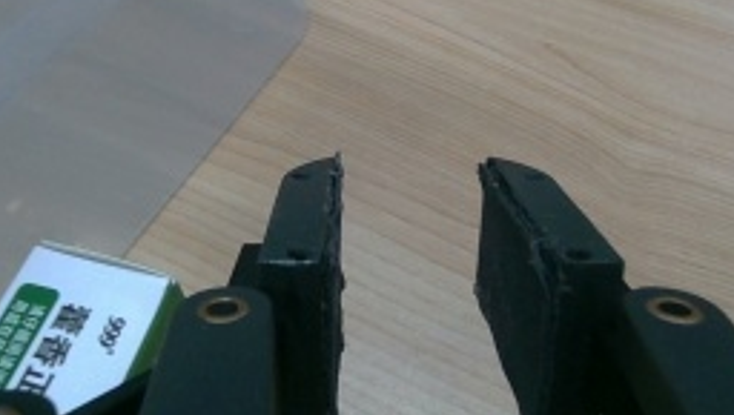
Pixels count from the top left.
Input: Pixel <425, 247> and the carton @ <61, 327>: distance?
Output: 13.3 cm
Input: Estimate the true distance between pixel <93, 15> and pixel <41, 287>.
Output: 7.3 cm
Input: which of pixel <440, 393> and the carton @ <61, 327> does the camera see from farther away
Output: pixel <440, 393>
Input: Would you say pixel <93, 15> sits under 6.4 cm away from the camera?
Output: nope
